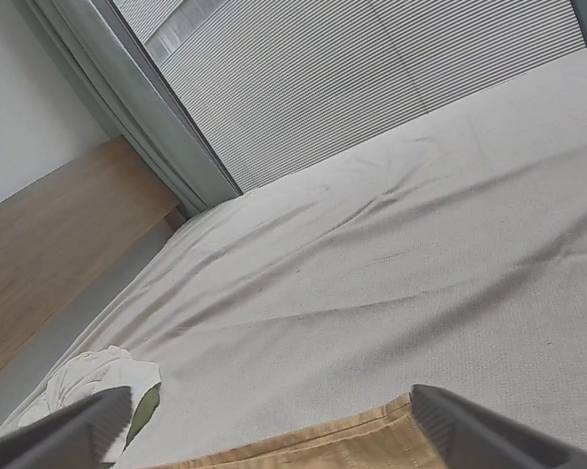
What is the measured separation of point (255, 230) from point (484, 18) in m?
0.868

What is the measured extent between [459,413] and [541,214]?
0.308 meters

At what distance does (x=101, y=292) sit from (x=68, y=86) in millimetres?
899

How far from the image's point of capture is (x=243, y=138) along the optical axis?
1171 millimetres

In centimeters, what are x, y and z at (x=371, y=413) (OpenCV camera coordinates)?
(6.1, 13.7, 22.5)

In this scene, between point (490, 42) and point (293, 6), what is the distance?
1.955 ft

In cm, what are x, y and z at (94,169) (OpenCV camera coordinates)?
(-74.2, -24.5, 105.4)

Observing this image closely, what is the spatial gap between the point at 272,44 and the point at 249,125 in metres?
0.303

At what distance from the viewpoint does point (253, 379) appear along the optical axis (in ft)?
1.083

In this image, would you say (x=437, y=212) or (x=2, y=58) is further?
(x=2, y=58)

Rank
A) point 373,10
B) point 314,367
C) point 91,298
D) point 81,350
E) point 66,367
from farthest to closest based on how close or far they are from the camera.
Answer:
point 91,298 → point 373,10 → point 81,350 → point 66,367 → point 314,367

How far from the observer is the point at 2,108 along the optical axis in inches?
33.52

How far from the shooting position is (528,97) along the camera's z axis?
1.709 ft

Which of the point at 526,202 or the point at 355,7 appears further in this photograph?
the point at 355,7

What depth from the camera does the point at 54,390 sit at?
439mm

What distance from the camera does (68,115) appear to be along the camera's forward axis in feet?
3.552

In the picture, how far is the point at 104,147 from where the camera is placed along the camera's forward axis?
111.1cm

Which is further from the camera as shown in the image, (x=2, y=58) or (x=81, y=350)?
(x=2, y=58)

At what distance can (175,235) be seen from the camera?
1210 millimetres

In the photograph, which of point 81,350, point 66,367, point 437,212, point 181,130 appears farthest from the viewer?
point 181,130

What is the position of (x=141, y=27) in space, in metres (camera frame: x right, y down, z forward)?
(-0.590, -0.822, 1.042)

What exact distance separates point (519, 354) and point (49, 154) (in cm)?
139.2

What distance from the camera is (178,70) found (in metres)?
1.101
